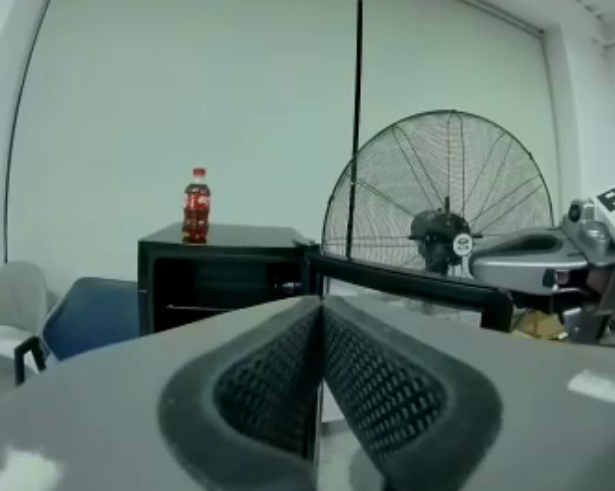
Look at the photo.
Question: Point to a small bottle, then give the depth in cm.
Answer: (x=197, y=207), 61.6 centimetres

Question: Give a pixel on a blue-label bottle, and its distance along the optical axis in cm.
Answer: Not visible

Question: How far back from the lens is the point at (x=153, y=188)?
Answer: Roughly 114.7 centimetres

